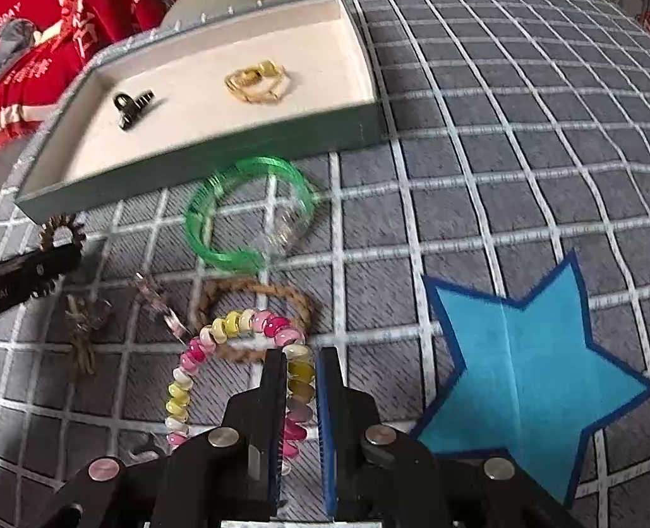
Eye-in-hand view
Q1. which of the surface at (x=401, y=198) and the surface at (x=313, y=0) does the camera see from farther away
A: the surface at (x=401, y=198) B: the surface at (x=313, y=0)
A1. B: the surface at (x=313, y=0)

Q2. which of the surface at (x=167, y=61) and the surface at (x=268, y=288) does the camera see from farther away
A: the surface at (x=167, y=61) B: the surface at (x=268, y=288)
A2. A: the surface at (x=167, y=61)

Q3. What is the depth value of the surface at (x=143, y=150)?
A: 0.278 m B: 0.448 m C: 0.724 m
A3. A: 0.278 m

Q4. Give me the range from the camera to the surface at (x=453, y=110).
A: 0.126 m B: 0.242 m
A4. B: 0.242 m

